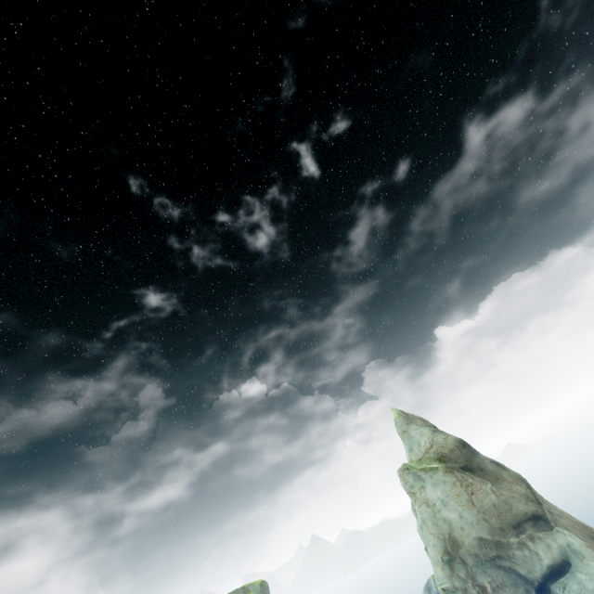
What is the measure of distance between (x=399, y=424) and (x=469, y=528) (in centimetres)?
1254

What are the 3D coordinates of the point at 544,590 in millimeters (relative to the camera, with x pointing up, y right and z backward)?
(-25128, 21159, -25406)

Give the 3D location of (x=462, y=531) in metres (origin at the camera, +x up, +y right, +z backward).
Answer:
(-22.94, 16.22, -29.08)

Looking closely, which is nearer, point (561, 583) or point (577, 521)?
point (561, 583)

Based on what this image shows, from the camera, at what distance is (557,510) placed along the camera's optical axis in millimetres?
28641

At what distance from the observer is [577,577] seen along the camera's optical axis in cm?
2436

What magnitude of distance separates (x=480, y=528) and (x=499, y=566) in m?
2.89

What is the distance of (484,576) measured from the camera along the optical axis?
27.1 metres

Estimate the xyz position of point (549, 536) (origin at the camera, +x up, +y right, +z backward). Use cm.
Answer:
(-2141, 2257, -2650)

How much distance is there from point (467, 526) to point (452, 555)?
3040mm

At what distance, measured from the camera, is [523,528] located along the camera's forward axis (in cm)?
2773

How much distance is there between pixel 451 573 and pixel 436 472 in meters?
8.28

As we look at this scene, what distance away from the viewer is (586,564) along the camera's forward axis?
953 inches

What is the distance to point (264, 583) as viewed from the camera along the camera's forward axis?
48.0 meters

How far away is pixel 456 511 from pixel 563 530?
8487 mm

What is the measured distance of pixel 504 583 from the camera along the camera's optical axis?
1042 inches

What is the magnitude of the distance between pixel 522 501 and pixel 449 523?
7.29 m

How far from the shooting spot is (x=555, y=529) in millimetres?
26859

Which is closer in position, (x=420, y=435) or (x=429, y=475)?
(x=429, y=475)

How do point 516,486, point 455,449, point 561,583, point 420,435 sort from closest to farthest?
point 561,583 → point 516,486 → point 455,449 → point 420,435

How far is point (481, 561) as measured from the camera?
2761 cm

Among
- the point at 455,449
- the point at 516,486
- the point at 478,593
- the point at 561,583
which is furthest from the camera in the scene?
the point at 455,449

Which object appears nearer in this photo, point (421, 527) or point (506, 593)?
point (506, 593)
